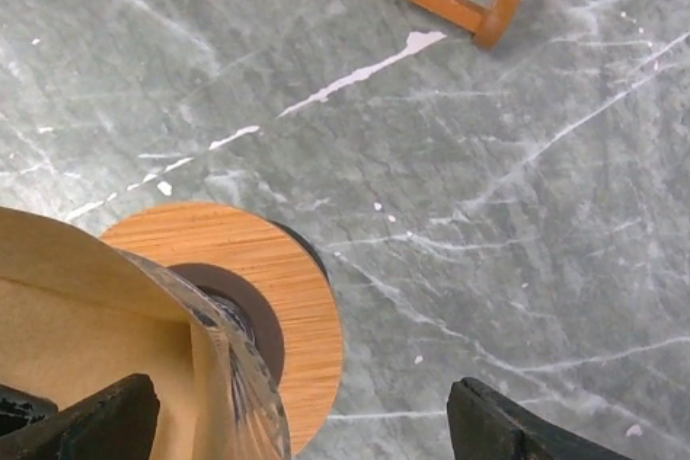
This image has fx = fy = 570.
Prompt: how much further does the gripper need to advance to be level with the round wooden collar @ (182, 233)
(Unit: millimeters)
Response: about 58 millimeters

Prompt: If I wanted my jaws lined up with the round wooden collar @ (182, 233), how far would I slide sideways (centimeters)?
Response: left 4.4 centimeters

